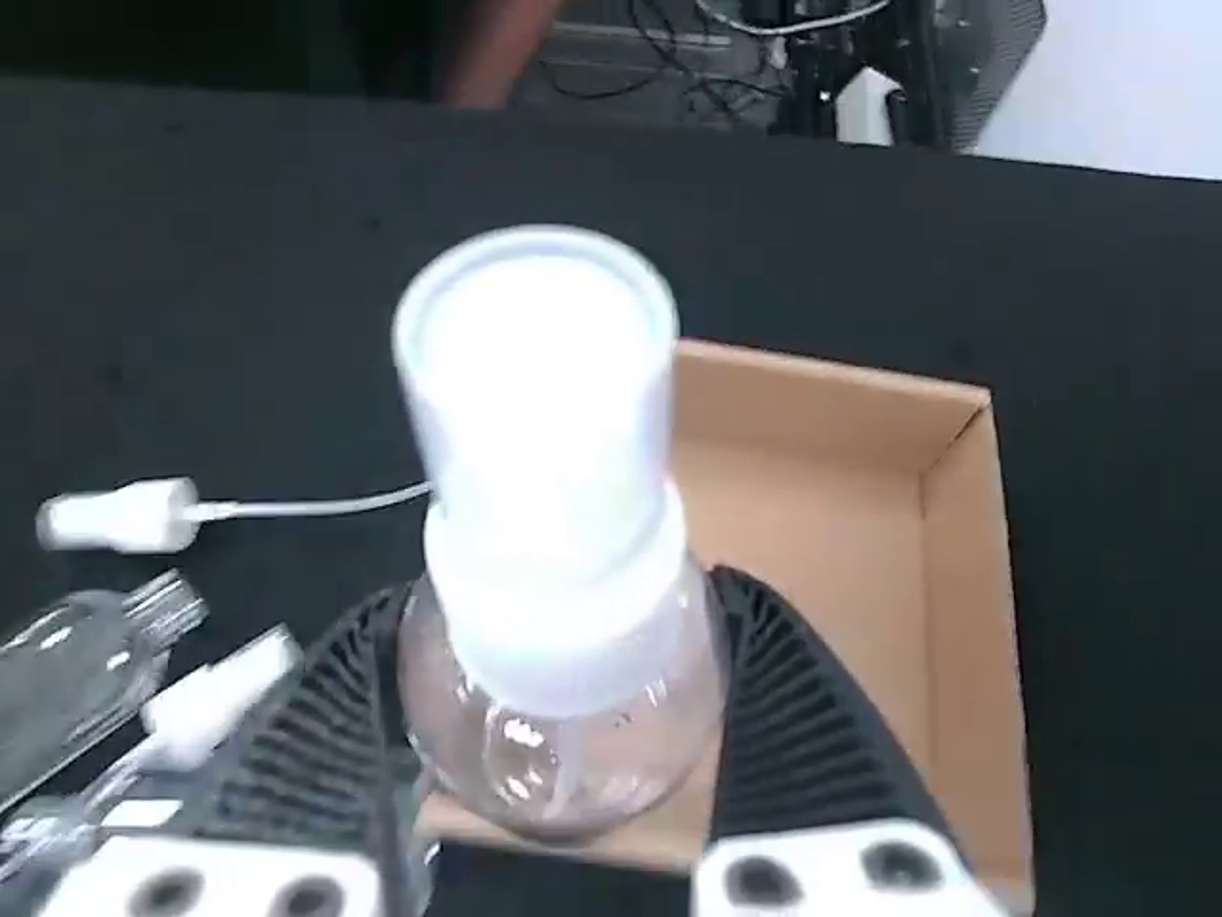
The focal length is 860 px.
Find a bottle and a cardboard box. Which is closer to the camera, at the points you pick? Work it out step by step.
Bottle: pixel (83, 667), depth ≈ 24.9 cm
Cardboard box: pixel (842, 482), depth ≈ 30.4 cm
Depths: 24.9 < 30.4
Closer to the camera: bottle
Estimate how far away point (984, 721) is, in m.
0.242
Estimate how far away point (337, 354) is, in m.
0.309
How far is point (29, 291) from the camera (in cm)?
31.4
